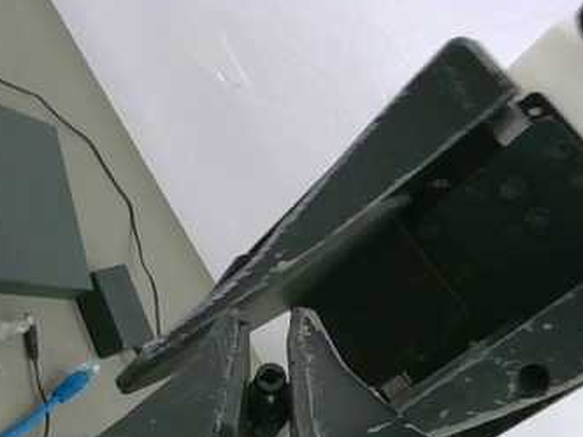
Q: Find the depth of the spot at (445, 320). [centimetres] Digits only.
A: 19.2
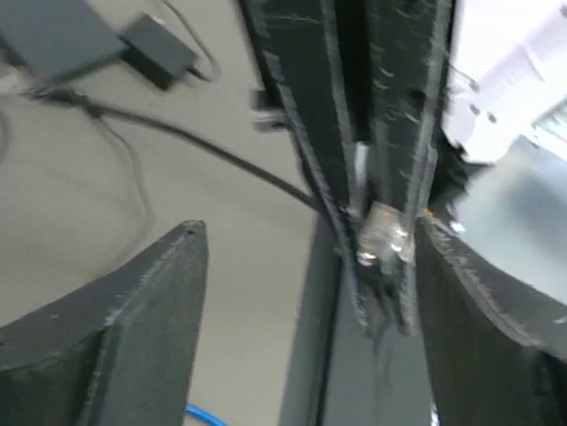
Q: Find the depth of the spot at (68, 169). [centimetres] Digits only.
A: 52.8
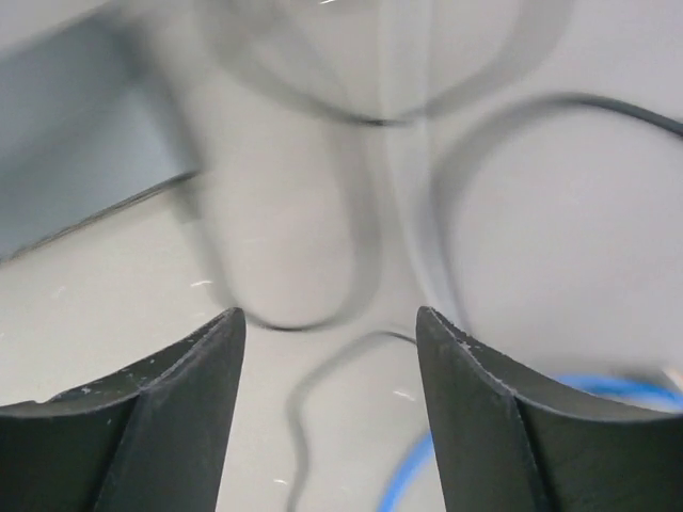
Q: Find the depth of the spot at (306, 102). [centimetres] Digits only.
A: 26.1
